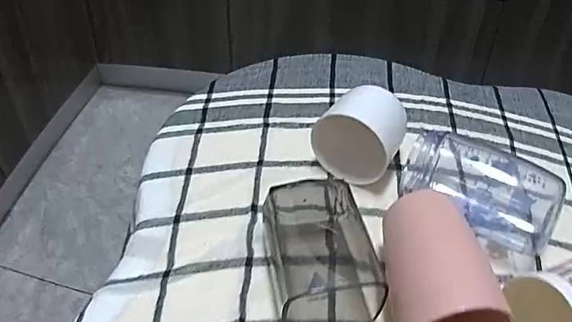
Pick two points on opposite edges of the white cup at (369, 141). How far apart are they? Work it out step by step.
Physical size ≈ 6.5 cm
Edges: (332, 104), (391, 163)
Apparent size = √((391 - 332)² + (163 - 104)²) = 83 px
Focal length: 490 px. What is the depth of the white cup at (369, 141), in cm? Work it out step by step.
Depth = focal length × physical size / apparent size = 490 × 6.5 / 83 = 38.4 cm
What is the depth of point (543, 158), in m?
0.44
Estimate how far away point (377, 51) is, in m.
1.04
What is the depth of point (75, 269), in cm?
90.0
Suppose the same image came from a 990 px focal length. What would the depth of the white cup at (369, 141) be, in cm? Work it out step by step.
Depth = focal length × physical size / apparent size = 990 × 6.5 / 83 = 77.5 cm
